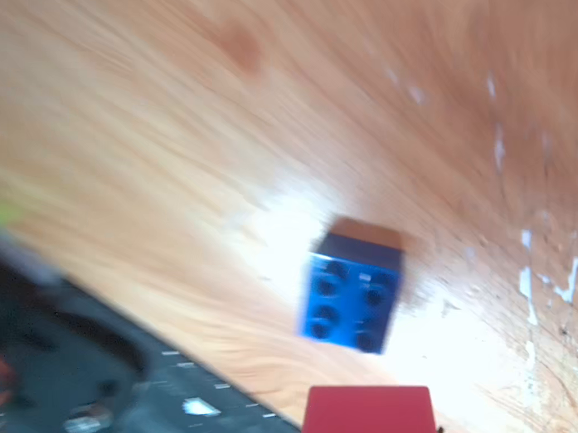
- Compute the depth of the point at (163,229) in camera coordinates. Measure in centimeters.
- 16.0 centimeters.
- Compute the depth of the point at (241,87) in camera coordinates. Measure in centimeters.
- 13.5 centimeters.
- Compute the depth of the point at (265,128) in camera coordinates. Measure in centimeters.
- 13.6 centimeters.
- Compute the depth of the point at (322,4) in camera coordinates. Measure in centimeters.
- 12.0 centimeters.
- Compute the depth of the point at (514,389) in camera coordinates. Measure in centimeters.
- 13.2 centimeters.
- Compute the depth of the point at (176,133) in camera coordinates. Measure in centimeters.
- 14.7 centimeters.
